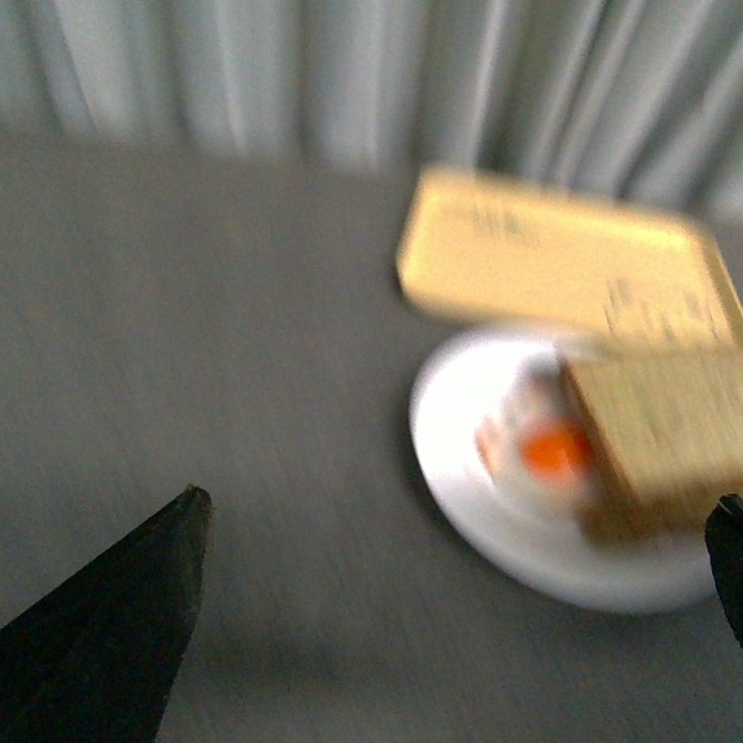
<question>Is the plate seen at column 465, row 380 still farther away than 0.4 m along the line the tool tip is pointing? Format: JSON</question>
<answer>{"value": false}</answer>
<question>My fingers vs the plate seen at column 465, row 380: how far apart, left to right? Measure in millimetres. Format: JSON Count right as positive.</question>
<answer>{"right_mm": 32}</answer>
